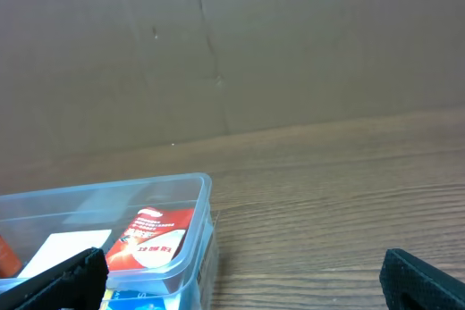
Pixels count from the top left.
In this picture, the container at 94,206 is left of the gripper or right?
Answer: I'd say left.
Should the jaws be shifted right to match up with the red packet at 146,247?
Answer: No.
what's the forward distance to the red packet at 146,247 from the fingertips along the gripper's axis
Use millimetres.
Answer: Still 142 mm.
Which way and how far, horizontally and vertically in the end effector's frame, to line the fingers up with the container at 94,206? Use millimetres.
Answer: The gripper should go 176 mm left and 124 mm down.
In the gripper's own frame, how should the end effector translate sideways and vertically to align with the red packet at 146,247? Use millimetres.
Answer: Shift 89 mm left and 118 mm down.
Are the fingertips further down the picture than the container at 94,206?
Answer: Yes.
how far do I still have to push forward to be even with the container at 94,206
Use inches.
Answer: 8.6 in or so.
